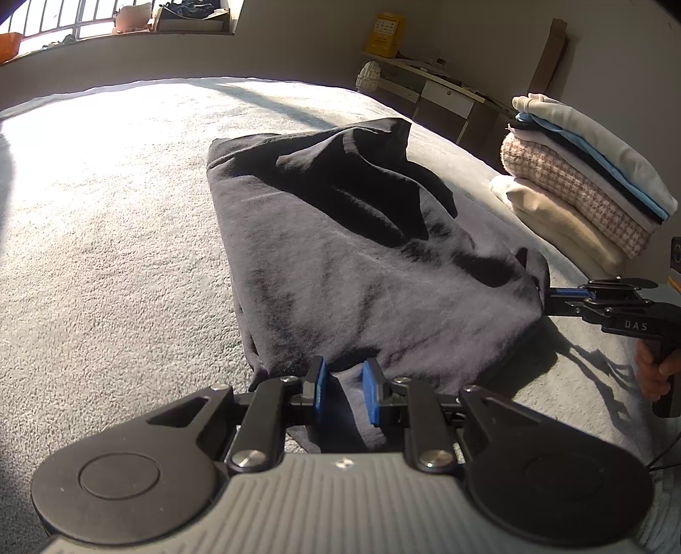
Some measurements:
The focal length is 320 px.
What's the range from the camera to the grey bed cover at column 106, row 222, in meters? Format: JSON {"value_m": 0.19}
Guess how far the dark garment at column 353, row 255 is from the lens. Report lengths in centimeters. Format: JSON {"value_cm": 20}
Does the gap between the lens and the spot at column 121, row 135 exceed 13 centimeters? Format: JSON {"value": true}
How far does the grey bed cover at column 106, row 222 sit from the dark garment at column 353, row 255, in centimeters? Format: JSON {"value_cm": 19}
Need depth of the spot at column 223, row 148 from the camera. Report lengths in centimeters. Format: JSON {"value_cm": 22}
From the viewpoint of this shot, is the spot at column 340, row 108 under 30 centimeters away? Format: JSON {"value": false}
